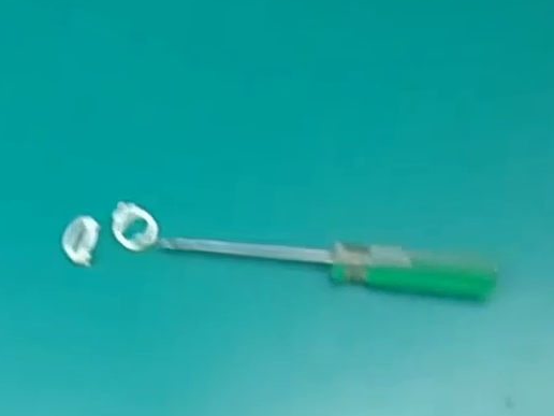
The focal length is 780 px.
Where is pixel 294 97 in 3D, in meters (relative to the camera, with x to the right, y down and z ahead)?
(0.010, -0.062, 0.441)

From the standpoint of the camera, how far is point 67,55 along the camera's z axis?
0.407 m

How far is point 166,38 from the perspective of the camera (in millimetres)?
431

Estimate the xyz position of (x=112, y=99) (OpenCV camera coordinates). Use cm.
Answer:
(-8.7, -5.7, 41.7)

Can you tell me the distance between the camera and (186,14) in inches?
17.03

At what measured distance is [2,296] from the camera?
1.243ft

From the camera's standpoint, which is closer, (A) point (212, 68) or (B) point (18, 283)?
(B) point (18, 283)

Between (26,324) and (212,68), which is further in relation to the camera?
(212,68)

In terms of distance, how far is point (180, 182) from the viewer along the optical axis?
428mm

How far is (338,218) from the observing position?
42.8 centimetres

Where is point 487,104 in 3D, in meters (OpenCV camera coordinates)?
(0.112, -0.055, 0.411)

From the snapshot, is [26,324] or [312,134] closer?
[26,324]

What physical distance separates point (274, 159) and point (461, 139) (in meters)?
0.103

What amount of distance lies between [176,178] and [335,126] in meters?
0.093

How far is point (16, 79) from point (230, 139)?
0.374 ft

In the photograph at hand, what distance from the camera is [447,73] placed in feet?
1.380

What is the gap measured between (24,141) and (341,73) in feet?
0.567

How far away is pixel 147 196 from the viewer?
42.1 centimetres

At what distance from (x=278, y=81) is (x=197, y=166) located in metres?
0.067

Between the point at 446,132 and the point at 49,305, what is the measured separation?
0.224m

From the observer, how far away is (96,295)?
401mm
